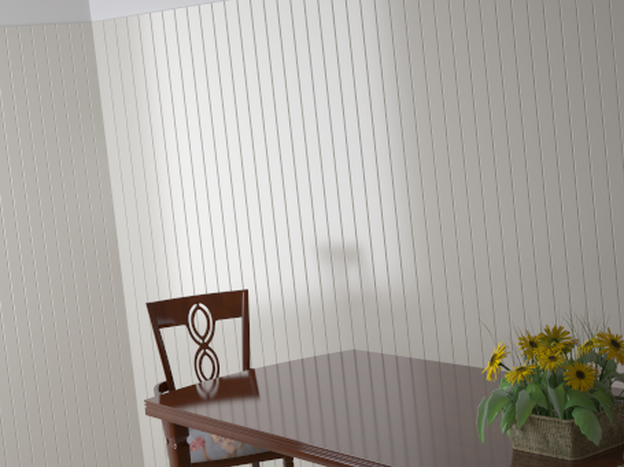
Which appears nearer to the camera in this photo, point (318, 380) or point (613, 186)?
point (318, 380)

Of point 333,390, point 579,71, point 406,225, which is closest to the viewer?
point 333,390

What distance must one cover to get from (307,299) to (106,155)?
0.99m

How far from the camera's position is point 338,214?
4.42m

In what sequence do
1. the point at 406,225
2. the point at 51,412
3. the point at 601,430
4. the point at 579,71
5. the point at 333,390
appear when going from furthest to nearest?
the point at 51,412, the point at 406,225, the point at 579,71, the point at 333,390, the point at 601,430

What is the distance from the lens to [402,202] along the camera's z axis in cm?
433

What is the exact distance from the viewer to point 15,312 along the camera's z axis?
4518mm

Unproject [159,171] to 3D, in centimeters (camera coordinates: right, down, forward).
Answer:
(-59, -24, 466)

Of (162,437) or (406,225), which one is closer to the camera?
(406,225)

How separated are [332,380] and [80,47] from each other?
2.01m

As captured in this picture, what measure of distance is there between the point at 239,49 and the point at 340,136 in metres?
0.51

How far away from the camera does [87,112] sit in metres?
4.69

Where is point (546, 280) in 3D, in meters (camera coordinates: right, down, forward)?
(0.79, 0.16, 4.18)

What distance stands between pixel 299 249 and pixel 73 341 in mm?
965

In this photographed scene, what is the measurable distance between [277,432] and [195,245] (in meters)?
1.92

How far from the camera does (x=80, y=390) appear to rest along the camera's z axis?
468 cm

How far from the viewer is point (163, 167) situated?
15.3 feet

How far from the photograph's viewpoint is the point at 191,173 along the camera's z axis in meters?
4.62

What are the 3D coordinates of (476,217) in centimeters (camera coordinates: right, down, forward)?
(57, -6, 424)

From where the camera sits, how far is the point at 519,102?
163 inches

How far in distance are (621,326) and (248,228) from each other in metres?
1.38

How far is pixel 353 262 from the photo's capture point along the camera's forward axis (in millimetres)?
4426

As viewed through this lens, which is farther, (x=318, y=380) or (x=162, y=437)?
(x=162, y=437)
